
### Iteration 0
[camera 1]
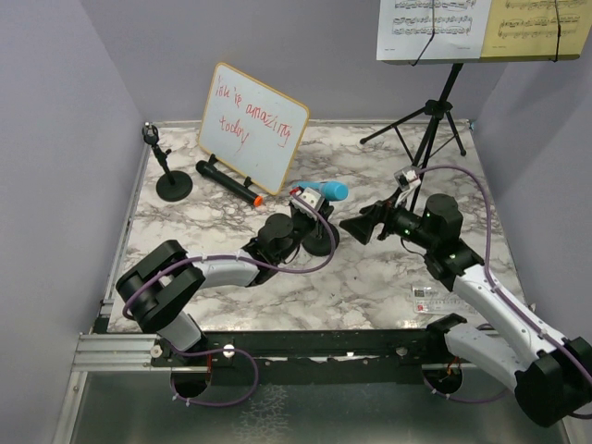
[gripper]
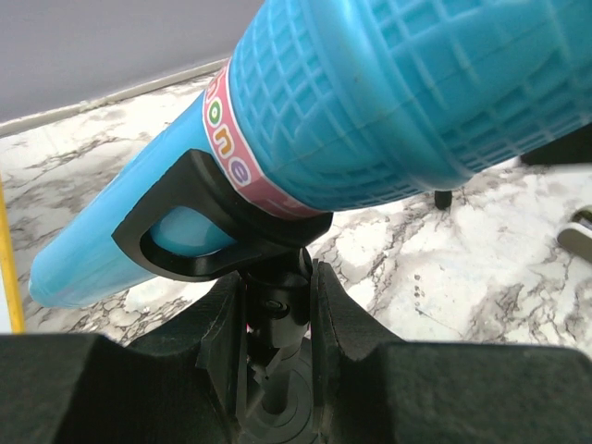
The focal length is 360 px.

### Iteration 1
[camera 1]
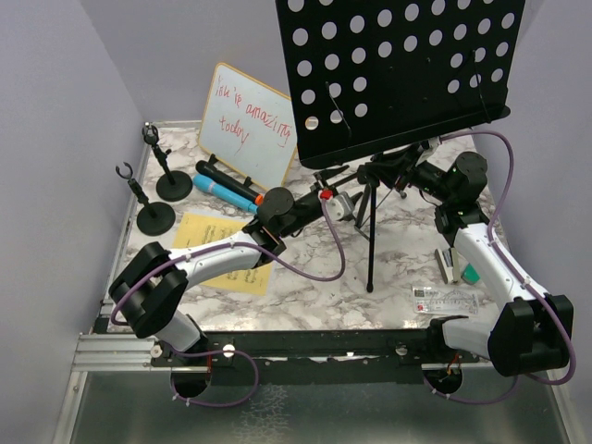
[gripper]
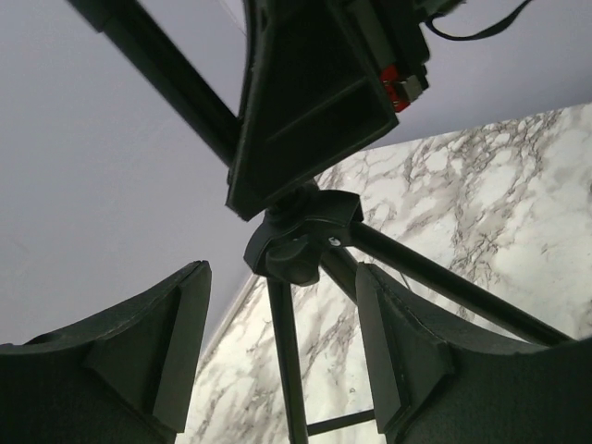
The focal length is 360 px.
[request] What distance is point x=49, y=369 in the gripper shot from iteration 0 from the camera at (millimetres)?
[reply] about 32 millimeters
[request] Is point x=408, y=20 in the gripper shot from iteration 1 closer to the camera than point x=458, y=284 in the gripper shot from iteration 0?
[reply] yes
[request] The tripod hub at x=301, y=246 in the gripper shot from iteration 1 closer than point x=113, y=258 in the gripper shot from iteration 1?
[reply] yes
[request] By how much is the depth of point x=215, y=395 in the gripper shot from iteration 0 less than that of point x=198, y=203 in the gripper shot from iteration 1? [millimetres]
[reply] 561 millimeters
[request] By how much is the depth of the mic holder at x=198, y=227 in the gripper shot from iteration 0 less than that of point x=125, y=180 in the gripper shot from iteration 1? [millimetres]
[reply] 463 millimeters
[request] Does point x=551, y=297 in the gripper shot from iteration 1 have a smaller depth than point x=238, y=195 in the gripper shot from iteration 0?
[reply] no
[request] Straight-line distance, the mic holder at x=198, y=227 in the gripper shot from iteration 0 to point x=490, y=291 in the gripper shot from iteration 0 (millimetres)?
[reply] about 327 millimeters
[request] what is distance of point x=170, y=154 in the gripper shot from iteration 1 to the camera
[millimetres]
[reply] about 602 millimeters
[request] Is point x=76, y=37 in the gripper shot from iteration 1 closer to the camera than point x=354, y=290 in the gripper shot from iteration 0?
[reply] no
